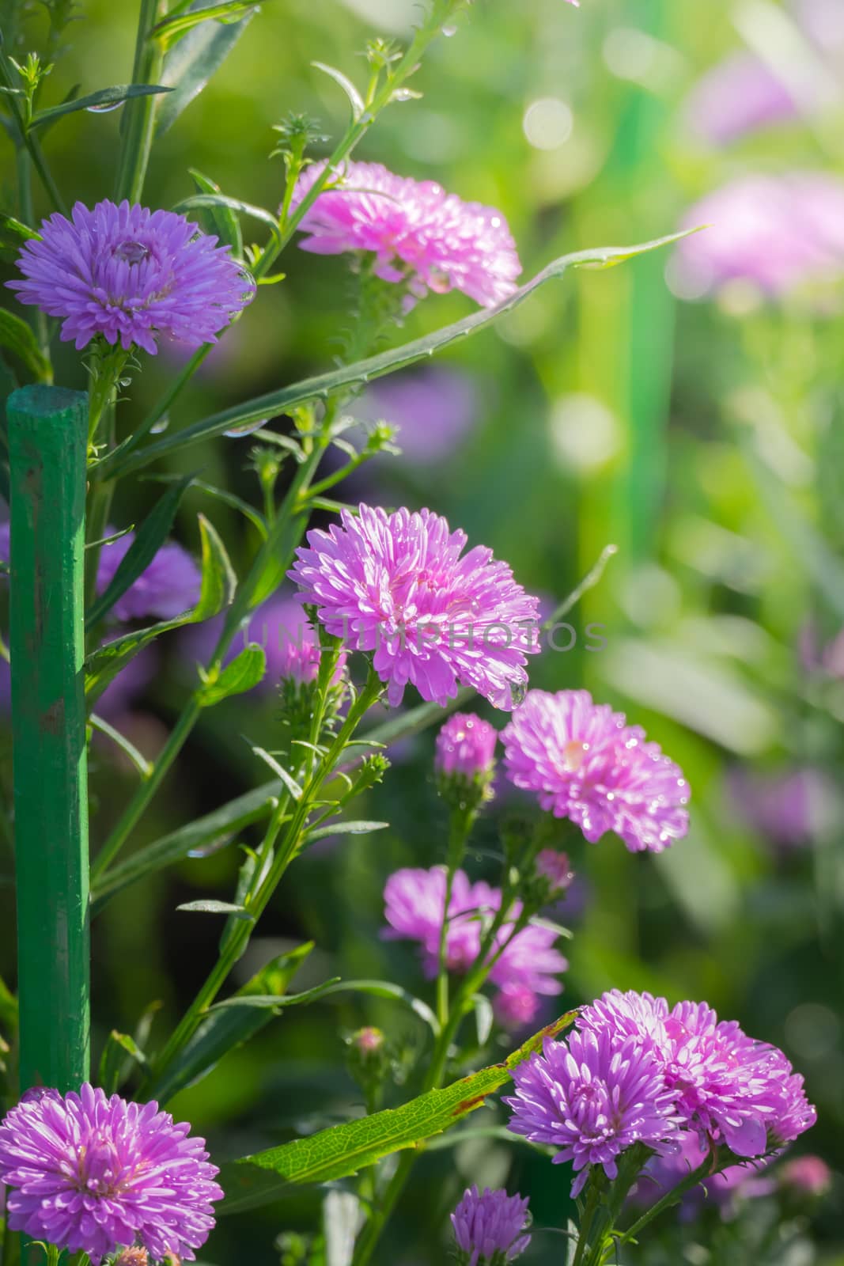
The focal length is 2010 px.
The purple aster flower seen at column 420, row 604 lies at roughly 35.7 cm from the camera.
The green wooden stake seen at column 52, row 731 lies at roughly 35.8 cm from the camera.
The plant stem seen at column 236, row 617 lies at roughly 42.1 cm from the camera.
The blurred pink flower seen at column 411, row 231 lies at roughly 41.9 cm from the camera.
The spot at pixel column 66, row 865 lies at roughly 36.1 cm from the camera.
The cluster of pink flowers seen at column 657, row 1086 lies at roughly 34.6 cm from the camera.
